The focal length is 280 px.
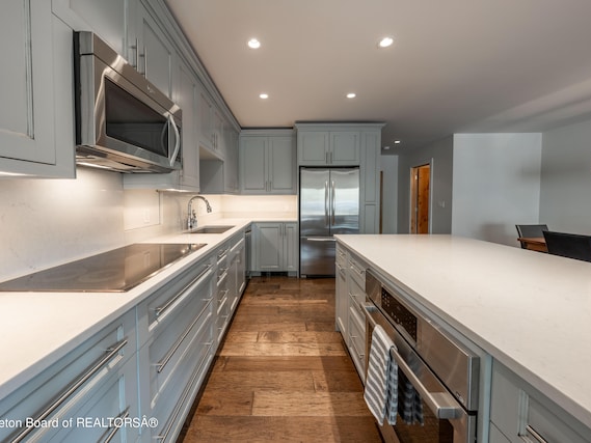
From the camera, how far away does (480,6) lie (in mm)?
1814

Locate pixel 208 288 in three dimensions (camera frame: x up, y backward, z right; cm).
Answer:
(-44, -178, -57)

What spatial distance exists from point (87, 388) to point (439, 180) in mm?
6206

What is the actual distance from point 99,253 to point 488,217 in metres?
6.02

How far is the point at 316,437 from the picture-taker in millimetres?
1428

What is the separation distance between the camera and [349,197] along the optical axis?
4.22 metres

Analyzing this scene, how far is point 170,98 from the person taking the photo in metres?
1.85

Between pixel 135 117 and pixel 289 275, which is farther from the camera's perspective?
pixel 289 275

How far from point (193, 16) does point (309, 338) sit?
258 centimetres

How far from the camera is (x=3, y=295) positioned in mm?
854

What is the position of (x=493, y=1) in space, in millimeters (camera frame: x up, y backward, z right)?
(1355, -1775, 1215)

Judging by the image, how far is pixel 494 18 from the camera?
1.94 meters

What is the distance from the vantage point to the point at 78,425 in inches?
26.1

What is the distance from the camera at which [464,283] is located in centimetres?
106

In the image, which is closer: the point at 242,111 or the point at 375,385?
the point at 375,385

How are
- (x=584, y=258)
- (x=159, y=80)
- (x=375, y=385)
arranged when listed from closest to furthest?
(x=375, y=385) < (x=159, y=80) < (x=584, y=258)

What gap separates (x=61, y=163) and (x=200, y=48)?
178 cm

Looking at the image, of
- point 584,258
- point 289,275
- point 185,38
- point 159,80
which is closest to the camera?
point 159,80

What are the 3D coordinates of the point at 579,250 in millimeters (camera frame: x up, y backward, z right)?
(-256, -2585, 2495)

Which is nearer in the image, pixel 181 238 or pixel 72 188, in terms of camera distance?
pixel 72 188

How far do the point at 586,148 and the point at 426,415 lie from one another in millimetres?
5614

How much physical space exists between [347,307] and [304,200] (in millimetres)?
2314

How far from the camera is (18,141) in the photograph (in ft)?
2.34
